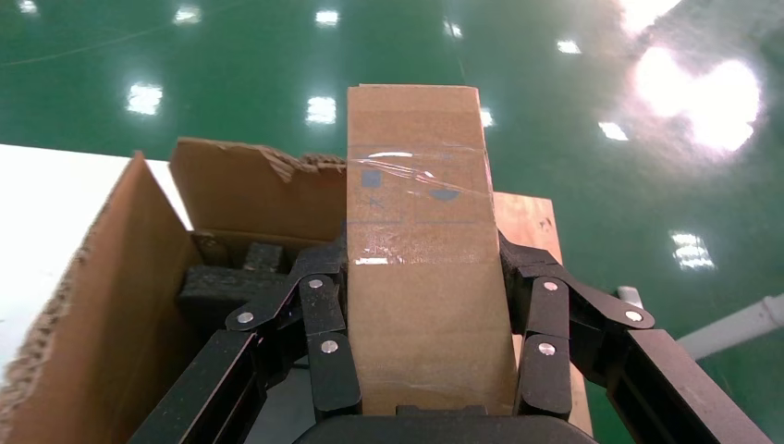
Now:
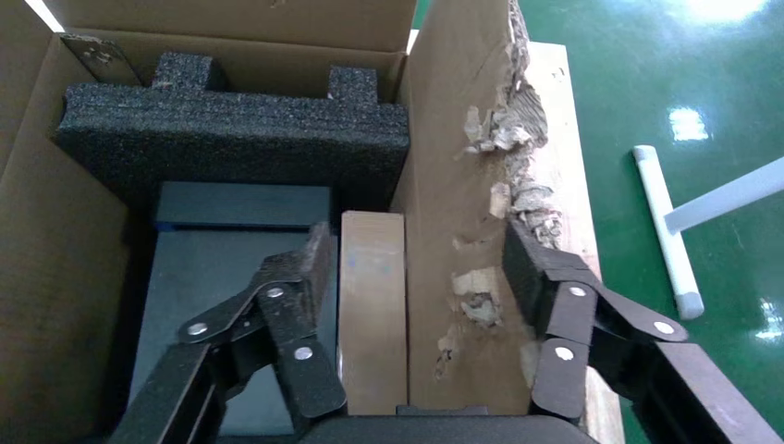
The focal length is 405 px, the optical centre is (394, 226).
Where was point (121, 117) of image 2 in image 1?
[223, 290]
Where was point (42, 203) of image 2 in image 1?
[162, 346]
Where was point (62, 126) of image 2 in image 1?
[184, 294]
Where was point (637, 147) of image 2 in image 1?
[621, 288]
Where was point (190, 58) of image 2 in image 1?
[268, 248]
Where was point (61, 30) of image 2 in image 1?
[192, 229]
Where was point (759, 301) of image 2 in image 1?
out of view
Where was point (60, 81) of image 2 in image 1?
[185, 262]
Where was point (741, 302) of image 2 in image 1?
out of view
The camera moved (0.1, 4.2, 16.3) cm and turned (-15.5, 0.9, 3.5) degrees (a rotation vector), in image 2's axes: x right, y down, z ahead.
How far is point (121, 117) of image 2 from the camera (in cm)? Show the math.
Match in image 1: (223, 290)
Lens distortion: small
Corrected for the turn = (223, 290) rotated by (15.5, -0.9, -3.5) degrees = (218, 190)
Parallax in x = 218 - 121 = 97 px
Pixels from centre = 218 - 394 = -176 px
Depth = (focal length · move right - pixels from centre · move ahead) / parallax = (405 · 0.1 - (-176) · 16.3) / 97 = (40.5 - (-2868.8)) / 97 = 2909.3 / 97 = 30.0 cm
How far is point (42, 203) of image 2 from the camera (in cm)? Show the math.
Match in image 1: (162, 346)
Lens distortion: small
Corrected for the turn = (162, 346) rotated by (15.5, -0.9, -3.5) degrees = (169, 247)
Parallax in x = 169 - 42 = 127 px
Pixels from centre = 169 - 394 = -225 px
Depth = (focal length · move right - pixels from centre · move ahead) / parallax = (405 · 0.1 - (-225) · 16.3) / 127 = (40.5 - (-3667.5)) / 127 = 3708 / 127 = 29.2 cm
